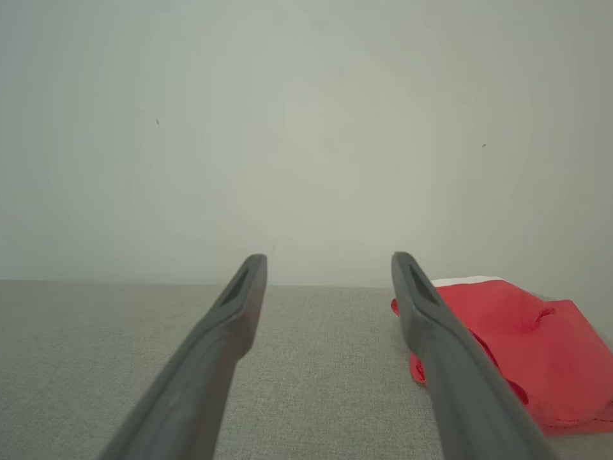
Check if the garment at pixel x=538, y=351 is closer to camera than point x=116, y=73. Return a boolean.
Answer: True
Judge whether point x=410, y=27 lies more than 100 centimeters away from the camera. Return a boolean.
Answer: False
